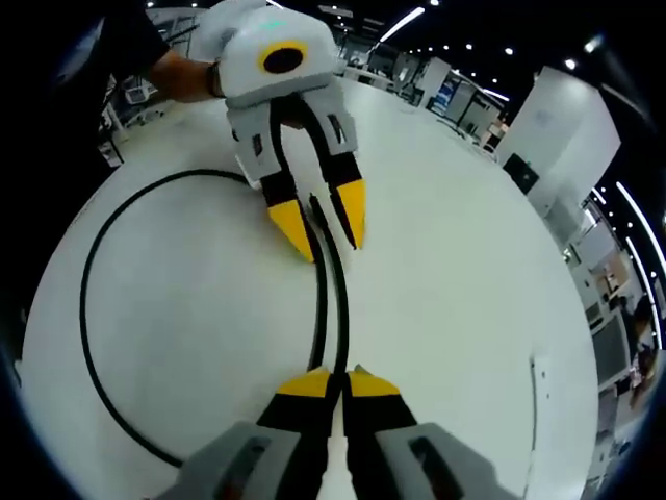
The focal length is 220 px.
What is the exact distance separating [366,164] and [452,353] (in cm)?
25.3

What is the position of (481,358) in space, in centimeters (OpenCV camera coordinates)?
(12.9, 8.3, 15.1)

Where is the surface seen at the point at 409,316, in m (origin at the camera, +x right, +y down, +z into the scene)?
(0.056, 0.039, 0.158)

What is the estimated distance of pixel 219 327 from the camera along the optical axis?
0.380 ft

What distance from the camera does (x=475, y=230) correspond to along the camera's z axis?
26.7 cm

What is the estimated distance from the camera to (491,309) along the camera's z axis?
0.618ft

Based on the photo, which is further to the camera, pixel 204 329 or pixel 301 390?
pixel 204 329

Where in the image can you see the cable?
[87, 344]

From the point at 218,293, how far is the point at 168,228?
0.261ft

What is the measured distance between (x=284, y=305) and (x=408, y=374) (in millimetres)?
96

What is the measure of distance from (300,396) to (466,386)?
5.53 inches

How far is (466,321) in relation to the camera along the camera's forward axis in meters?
0.170

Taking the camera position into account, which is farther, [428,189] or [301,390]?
[428,189]

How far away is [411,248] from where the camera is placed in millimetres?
201

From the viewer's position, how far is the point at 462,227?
0.850 feet

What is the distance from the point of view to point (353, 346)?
5.24 inches

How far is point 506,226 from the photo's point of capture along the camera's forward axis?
1.089 ft

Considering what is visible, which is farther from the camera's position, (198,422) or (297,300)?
(297,300)
